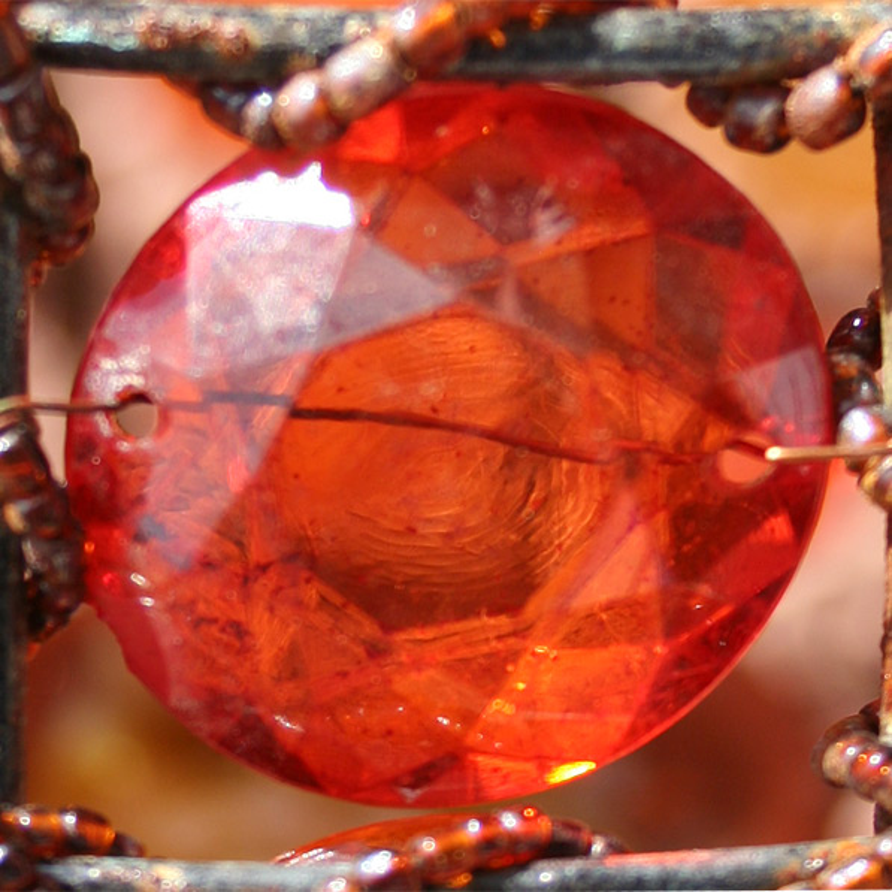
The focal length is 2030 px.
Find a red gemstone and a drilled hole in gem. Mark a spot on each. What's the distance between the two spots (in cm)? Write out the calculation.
Red gemstone: pixel (450, 446), depth ≈ 4.6 cm
Drilled hole in gem: pixel (744, 462), depth ≈ 4.7 cm
Gap across the image ≈ 0.7 cm
Depth gap = 4.7 - 4.6 = 0.1 cm
Distance = √(gap across the image² + depth gap²) = √(0.7² + 0.1²) = 0.7 cm
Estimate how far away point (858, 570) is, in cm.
6.0
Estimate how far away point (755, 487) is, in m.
0.047
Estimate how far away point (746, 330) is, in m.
0.047
